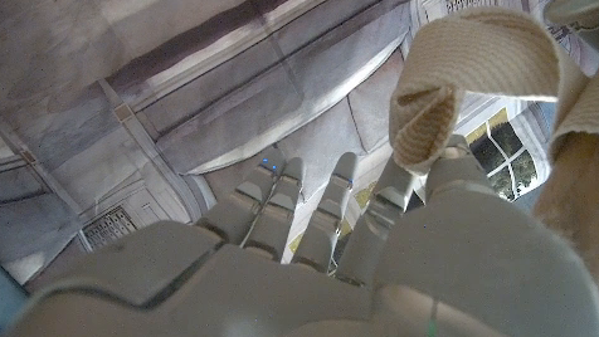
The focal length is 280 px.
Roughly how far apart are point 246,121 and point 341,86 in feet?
0.690

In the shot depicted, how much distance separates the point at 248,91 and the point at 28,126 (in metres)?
0.378

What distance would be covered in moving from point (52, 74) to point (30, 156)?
141 millimetres

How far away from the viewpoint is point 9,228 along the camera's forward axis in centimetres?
52.2

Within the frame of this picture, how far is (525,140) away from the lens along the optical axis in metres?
0.761

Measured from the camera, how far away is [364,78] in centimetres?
63.0

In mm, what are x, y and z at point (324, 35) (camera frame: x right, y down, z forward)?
(53, -245, 592)

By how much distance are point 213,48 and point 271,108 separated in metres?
0.144

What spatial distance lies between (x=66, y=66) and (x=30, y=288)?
369 millimetres

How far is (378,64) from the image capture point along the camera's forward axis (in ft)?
2.083

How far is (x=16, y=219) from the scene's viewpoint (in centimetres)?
53.0

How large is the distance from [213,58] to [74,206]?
37.1 centimetres

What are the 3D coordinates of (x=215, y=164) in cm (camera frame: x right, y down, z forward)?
(-16.8, -0.5, 59.1)

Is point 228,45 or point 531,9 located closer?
point 228,45

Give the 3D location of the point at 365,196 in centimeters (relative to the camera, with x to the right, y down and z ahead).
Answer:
(16.6, 6.7, 68.1)

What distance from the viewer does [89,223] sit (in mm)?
574

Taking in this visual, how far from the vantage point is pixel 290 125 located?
1.942 ft

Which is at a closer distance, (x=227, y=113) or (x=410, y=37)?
(x=227, y=113)

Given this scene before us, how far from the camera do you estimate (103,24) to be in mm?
528

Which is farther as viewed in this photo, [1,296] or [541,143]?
[541,143]

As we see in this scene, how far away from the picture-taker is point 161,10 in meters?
0.544
